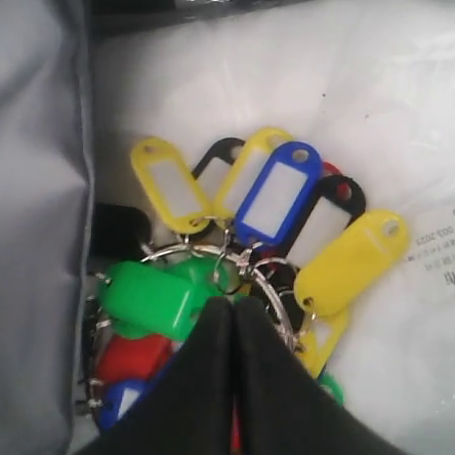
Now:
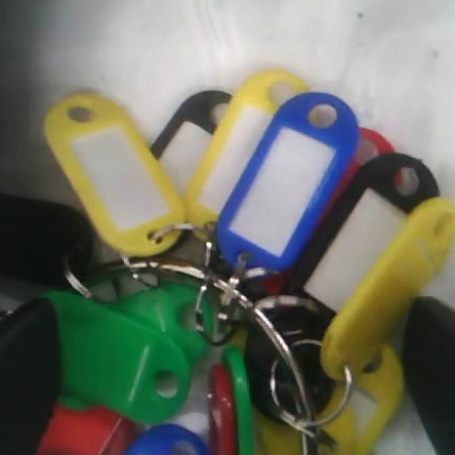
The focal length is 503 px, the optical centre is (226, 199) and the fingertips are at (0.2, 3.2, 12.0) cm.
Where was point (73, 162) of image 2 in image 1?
[147, 176]
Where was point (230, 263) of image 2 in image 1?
[242, 242]
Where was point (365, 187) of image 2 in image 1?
[320, 195]
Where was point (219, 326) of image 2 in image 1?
[231, 282]
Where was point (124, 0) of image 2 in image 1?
[176, 83]
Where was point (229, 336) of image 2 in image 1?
[237, 288]
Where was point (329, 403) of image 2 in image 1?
[301, 326]
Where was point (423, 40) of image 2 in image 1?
[360, 108]
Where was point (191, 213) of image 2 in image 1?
[214, 210]
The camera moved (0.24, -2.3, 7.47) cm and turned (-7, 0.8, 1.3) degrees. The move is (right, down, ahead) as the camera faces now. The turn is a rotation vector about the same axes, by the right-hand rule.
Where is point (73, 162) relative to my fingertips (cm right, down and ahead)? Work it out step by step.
Match in image 1: (147, 176)
Lens distortion: small
Without the rotation = (147, 176) rotated by (7, -0.8, -1.3) degrees = (137, 116)
Shift in x = 137 - 73 = 64 px
Pixels from centre = 137 - 226 = -89 px
Depth = (focal length × move right - pixels from centre × move ahead) / shift = (503 × 0.24 - (-89) × 7.47) / 64 = (120.72 - (-664.83)) / 64 = 785.55 / 64 = 12.3 cm
Right of the camera = (x - centre x) × depth / focal length = (73 - 226) × 12.3 / 503 = -3.7 cm
Down from the camera = (y - centre y) × depth / focal length = (162 - 199) × 12.3 / 503 = -0.9 cm
Offset = (right, down, depth) - fingertips = (-3.7, -0.9, 12.3) - (0.2, 3.2, 12.0) = (-3.9, -4.1, 0.3) cm
Is that point where the fingertips would close? no
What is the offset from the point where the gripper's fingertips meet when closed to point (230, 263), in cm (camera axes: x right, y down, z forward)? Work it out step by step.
Match in image 1: (242, 242)
Lens distortion: small
Without the rotation = (242, 242) rotated by (7, -0.8, -1.3) degrees = (235, 180)
Shift in y = 180 - 263 = -83 px
Pixels from centre = 180 - 199 = -19 px
Depth = (focal length × move down - pixels from centre × move ahead) / shift = (503 × (-2.3) - (-19) × 7.47) / (-83) = (-1156.9 - (-141.93)) / (-83) = -1014.97 / (-83) = 12.2 cm
Right of the camera = (x - centre x) × depth / focal length = (230 - 226) × 12.2 / 503 = 0.1 cm
Down from the camera = (y - centre y) × depth / focal length = (263 - 199) × 12.2 / 503 = 1.6 cm
Offset = (right, down, depth) - fingertips = (0.1, 1.6, 12.2) - (0.2, 3.2, 12.0) = (-0.1, -1.6, 0.2) cm
Is that point where the fingertips would close? maybe
